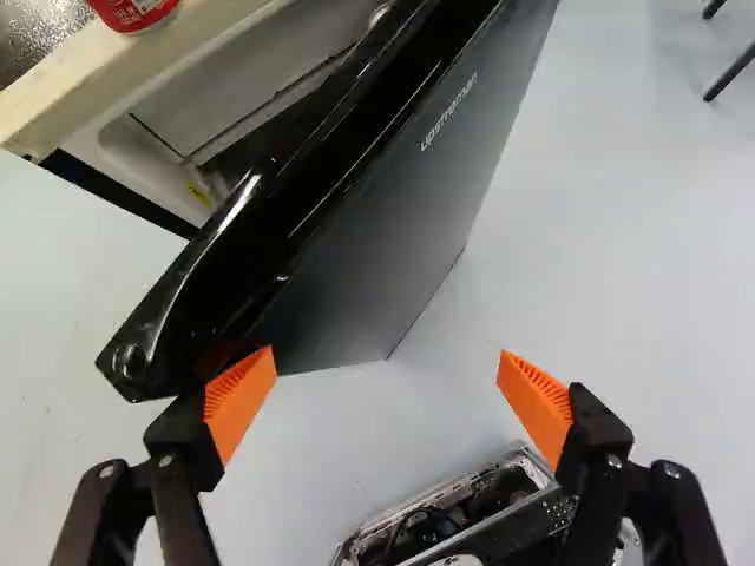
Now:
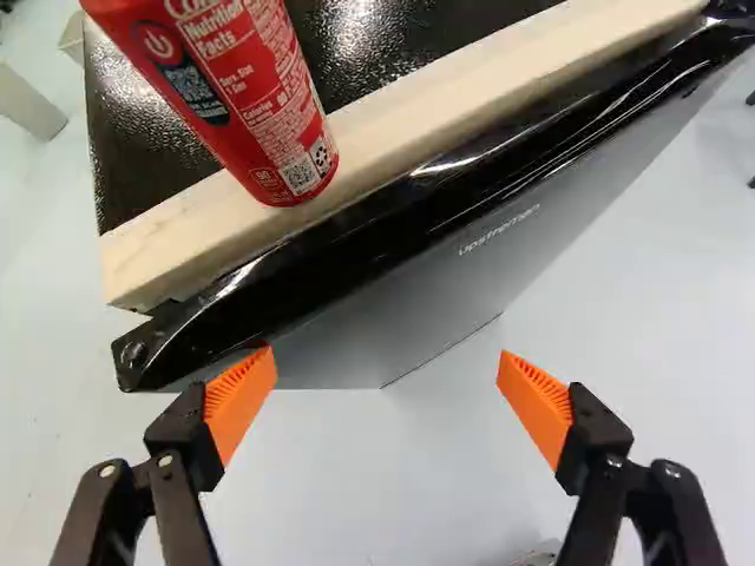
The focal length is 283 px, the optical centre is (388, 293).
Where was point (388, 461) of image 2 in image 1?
[367, 393]
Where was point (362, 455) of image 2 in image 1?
[342, 390]
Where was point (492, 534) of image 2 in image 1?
[465, 444]
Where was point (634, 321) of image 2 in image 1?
[591, 241]
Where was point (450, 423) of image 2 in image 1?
[421, 353]
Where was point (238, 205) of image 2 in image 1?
[107, 49]
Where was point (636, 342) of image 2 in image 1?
[593, 260]
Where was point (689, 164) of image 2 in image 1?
[646, 82]
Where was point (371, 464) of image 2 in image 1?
[350, 397]
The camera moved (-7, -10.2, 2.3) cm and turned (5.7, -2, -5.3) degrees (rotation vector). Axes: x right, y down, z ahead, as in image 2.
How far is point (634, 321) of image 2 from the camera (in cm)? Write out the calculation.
Match in image 1: (591, 241)
Lens distortion: small
With the camera's turn undone = (591, 241) rotated by (-5.7, 2, 5.3) degrees = (607, 288)
Disparity in y = 288 - 321 = -33 px
Pixels from centre = 288 - 293 = -5 px
Depth = (focal length · move down - pixels from centre · move ahead) / disparity = (283 · (-10.2) - (-5) · 2.3) / (-33) = (-2886.6 - (-11.5)) / (-33) = -2875.1 / (-33) = 87.1 cm
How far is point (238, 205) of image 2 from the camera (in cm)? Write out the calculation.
Match in image 1: (107, 49)
Lens distortion: too large to triangulate
Estimated depth ≈ 17.1 cm
